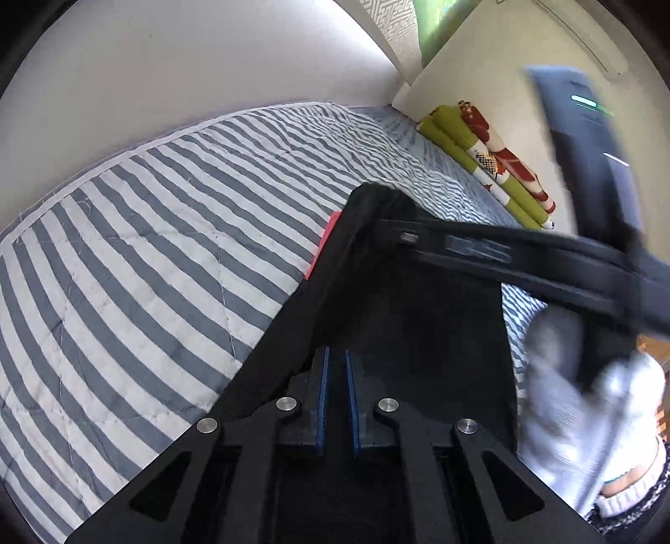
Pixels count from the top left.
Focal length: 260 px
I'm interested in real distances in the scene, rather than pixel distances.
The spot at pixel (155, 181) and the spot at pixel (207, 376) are 0.18 metres apart.
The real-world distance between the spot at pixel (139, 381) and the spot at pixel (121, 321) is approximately 0.04 metres.
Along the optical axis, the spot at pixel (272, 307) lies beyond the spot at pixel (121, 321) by 0.06 metres.
